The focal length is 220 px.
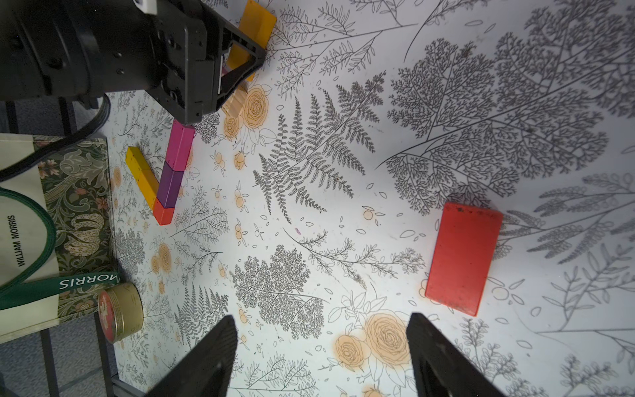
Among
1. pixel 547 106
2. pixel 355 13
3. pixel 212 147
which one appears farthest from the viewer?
pixel 212 147

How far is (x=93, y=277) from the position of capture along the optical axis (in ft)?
1.44

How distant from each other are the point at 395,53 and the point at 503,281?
0.517ft

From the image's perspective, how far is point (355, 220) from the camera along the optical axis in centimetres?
18.5

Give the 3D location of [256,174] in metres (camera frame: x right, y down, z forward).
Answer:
(-0.070, -0.026, 0.242)

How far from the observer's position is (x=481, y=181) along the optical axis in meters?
0.14

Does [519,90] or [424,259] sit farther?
[424,259]

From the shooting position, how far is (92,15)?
0.12 metres

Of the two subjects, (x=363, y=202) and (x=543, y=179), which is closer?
(x=543, y=179)

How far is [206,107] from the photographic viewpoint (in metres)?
0.17

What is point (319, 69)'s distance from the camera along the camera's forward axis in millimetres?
193

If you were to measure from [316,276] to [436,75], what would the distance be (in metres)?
0.18

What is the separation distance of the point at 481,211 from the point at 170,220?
39.2cm

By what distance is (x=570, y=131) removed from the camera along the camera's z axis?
0.12 metres

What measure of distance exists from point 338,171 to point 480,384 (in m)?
0.15

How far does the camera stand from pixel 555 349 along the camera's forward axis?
0.13 meters

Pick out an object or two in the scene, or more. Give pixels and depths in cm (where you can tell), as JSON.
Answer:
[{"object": "orange-red block", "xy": [164, 214], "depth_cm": 33.2}, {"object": "flat red block", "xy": [464, 257], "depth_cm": 13.3}, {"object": "yellow block", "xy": [142, 177], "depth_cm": 35.9}, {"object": "plain wood block", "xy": [235, 101]}, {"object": "purple block", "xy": [170, 187], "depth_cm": 31.7}]

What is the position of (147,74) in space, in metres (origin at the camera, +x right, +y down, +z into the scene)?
(-0.116, -0.078, 0.148)
